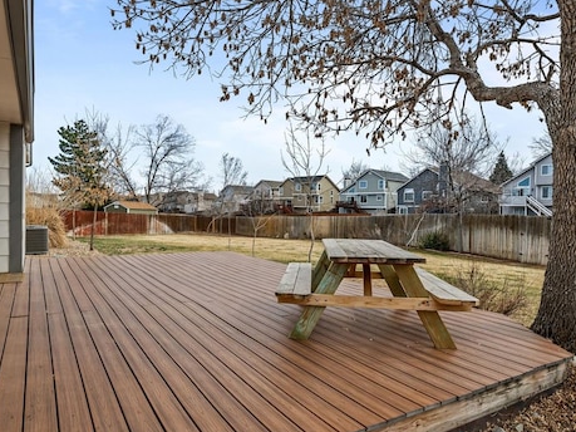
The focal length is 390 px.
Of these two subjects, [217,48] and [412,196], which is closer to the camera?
[217,48]

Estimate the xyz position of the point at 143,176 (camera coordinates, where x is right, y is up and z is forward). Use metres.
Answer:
(-12.01, 3.30, 30.65)

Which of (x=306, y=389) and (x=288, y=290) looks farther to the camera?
(x=288, y=290)

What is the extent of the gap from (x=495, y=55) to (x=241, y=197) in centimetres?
3175

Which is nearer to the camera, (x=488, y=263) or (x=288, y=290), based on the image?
(x=288, y=290)

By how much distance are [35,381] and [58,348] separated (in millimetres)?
517

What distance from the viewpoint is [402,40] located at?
4818 mm

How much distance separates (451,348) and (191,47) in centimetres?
347

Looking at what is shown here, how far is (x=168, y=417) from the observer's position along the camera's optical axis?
172 centimetres

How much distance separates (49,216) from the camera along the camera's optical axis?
9.69 meters

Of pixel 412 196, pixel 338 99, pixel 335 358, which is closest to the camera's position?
pixel 335 358

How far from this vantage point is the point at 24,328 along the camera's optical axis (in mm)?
2838

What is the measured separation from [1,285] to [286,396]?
4012 mm

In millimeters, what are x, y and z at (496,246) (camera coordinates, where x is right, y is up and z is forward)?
(6284, -900, 12663)

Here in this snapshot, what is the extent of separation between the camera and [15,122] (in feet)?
15.3

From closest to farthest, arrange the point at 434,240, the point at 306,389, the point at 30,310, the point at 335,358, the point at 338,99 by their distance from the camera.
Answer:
the point at 306,389
the point at 335,358
the point at 30,310
the point at 338,99
the point at 434,240

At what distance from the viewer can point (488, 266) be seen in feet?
34.7

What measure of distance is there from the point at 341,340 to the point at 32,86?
3832 millimetres

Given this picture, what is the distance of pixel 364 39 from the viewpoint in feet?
15.0

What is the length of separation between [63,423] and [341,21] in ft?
13.2

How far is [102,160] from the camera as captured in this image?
1149cm

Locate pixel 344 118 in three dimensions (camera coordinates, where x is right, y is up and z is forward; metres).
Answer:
(0.69, 1.23, 4.90)

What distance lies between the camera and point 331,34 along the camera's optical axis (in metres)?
4.21
